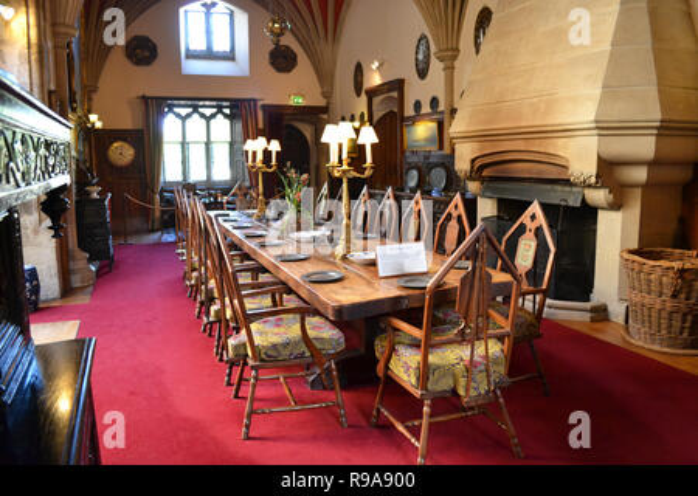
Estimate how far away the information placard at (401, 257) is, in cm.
326.0
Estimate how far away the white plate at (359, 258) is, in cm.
374.8
